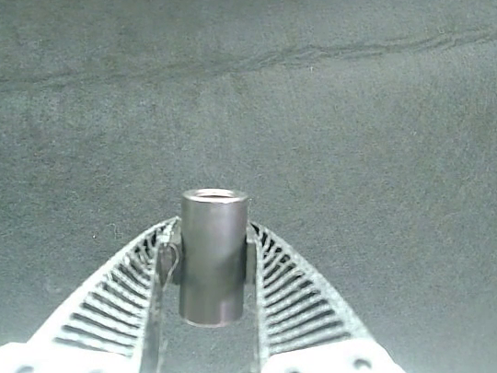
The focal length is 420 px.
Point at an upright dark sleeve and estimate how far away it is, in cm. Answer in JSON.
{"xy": [214, 265], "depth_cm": 12.0}
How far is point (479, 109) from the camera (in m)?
0.353
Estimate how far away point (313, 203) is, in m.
0.304
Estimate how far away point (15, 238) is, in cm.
26.9
